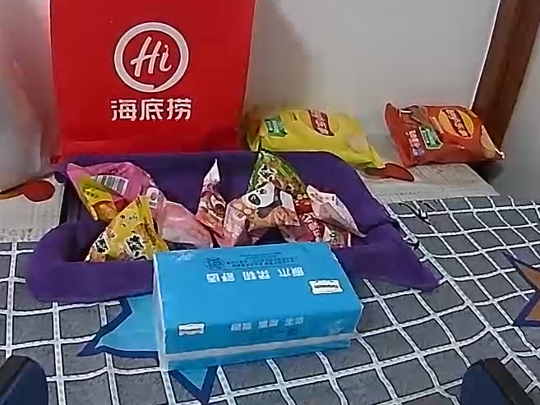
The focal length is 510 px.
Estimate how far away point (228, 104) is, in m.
0.590
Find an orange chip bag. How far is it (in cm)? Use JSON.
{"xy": [440, 133], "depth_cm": 74.0}
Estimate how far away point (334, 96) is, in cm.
75.2
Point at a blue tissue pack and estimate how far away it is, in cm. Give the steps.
Location: (256, 306)
Endpoints: (153, 312), (354, 292)
Size in the image = √((354 − 153)² + (312 − 292)²) = 202 px
Real size ≈ 15.5 cm
Distance = focal length × real size ÷ size in the image = 510 × 15.5 ÷ 202 = 39.1 cm
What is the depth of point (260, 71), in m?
0.696
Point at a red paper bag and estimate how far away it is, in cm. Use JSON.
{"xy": [153, 51], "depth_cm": 53.3}
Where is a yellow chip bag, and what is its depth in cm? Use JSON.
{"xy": [313, 133], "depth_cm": 67.4}
